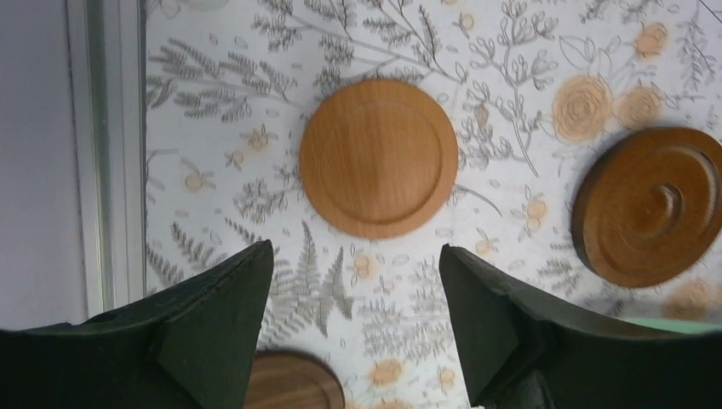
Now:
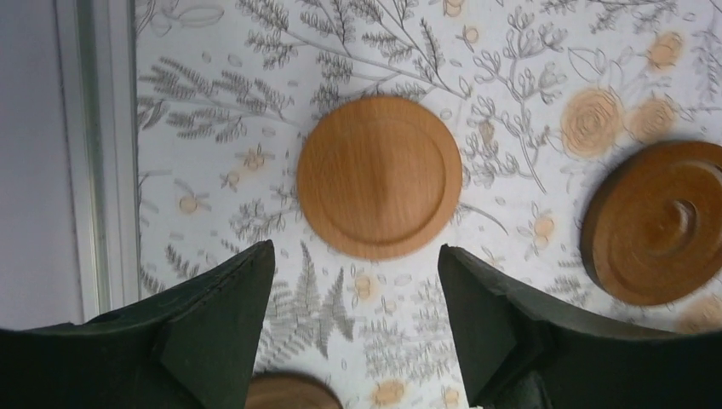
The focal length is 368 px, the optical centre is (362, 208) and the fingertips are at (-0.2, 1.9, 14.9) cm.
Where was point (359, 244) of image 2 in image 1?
[359, 224]
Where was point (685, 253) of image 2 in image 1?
[671, 236]
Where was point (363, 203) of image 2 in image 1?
[363, 183]
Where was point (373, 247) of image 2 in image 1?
[372, 226]
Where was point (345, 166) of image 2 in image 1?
[345, 147]
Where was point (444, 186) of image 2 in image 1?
[441, 168]
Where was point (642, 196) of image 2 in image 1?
[630, 180]
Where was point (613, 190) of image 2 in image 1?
[602, 174]
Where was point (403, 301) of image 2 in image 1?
[400, 281]
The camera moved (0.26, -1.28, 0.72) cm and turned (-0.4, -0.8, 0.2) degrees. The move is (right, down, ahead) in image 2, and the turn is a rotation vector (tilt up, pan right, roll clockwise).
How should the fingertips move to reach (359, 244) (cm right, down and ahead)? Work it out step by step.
In image 1: (359, 224)
Lens distortion: small
With the camera's turn undone = (359, 224) rotated by (0.4, 0.8, -0.2) degrees = (364, 221)
Shift in y = 221 - 244 = -23 px
Pixels from centre = 221 - 208 = 13 px
Depth = (focal length · move down - pixels from centre · move ahead) / shift = (368 · (-1.28) - 13 · 0.72) / (-23) = (-471.04 - 9.36) / (-23) = -480.4 / (-23) = 20.9 cm
Right of the camera = (x - centre x) · depth / focal length = (359 - 362) · 20.9 / 368 = -0.2 cm
Down from the camera = (y - centre y) · depth / focal length = (244 - 208) · 20.9 / 368 = 2.0 cm
Offset = (right, down, depth) - fingertips = (-0.2, 2.0, 20.9) - (-0.2, 1.9, 14.9) = (0.0, 0.1, 6.0) cm
If I closed now, would that point be between the fingertips? no
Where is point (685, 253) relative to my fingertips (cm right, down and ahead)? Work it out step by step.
In image 1: (671, 236)
Lens distortion: small
With the camera's turn undone = (671, 236) rotated by (0.4, 0.8, -0.2) degrees = (680, 233)
Shift in y = 233 - 253 = -20 px
Pixels from centre = 233 - 208 = 25 px
Depth = (focal length · move down - pixels from centre · move ahead) / shift = (368 · (-1.28) - 25 · 0.72) / (-20) = (-471.04 - 18) / (-20) = -489.04 / (-20) = 24.5 cm
Right of the camera ≈ 21.9 cm
Down from the camera ≈ 3.0 cm
Offset = (right, down, depth) - fingertips = (21.9, 3.0, 24.5) - (-0.2, 1.9, 14.9) = (22.1, 1.1, 9.6) cm
If I closed now, would that point be between the fingertips? no
